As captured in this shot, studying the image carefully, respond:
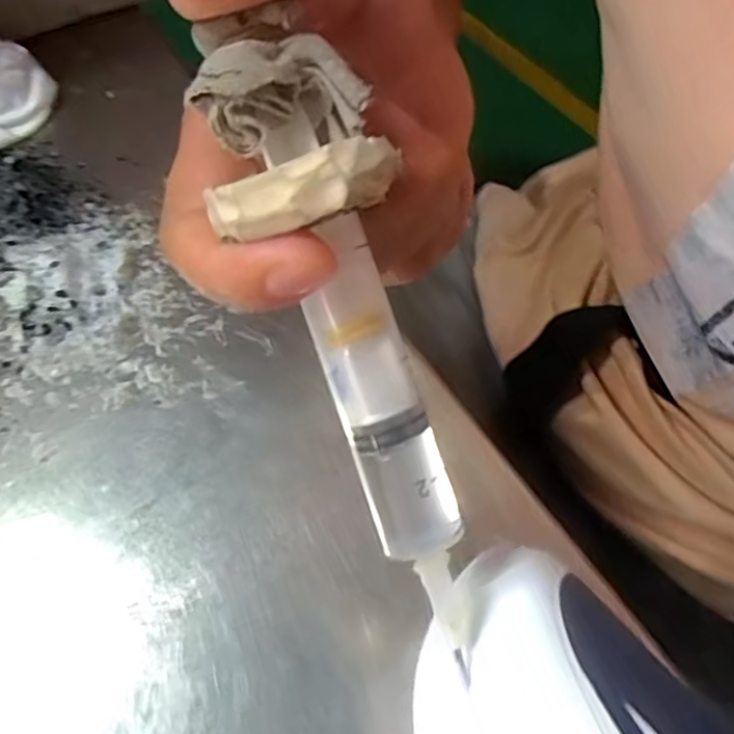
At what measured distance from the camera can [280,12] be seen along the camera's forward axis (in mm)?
120

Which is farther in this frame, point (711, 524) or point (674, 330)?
point (711, 524)

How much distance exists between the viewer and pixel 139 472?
0.832ft

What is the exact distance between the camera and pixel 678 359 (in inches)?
11.71

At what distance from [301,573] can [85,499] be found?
80 millimetres

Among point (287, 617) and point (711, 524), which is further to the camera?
point (711, 524)

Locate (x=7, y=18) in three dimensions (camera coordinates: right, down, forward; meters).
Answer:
(-0.189, -0.183, 0.339)

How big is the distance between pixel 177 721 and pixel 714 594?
0.260m

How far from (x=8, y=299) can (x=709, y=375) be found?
28.5 cm

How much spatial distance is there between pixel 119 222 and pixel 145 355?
0.230ft

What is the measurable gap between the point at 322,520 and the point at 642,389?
178 millimetres

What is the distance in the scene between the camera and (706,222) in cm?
21.9

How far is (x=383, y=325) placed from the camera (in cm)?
13.4

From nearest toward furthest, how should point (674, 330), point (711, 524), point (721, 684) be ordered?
point (674, 330)
point (711, 524)
point (721, 684)

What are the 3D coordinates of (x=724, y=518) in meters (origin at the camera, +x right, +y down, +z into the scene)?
(0.162, 0.066, 0.338)

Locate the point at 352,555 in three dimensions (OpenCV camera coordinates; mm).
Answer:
(-6, 62, 248)

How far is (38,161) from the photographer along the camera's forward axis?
0.316 meters

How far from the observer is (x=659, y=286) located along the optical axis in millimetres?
291

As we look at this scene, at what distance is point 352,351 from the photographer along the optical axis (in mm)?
133

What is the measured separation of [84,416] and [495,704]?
7.16 inches

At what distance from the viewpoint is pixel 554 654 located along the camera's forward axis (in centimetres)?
14.6

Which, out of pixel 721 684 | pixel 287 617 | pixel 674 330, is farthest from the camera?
pixel 721 684
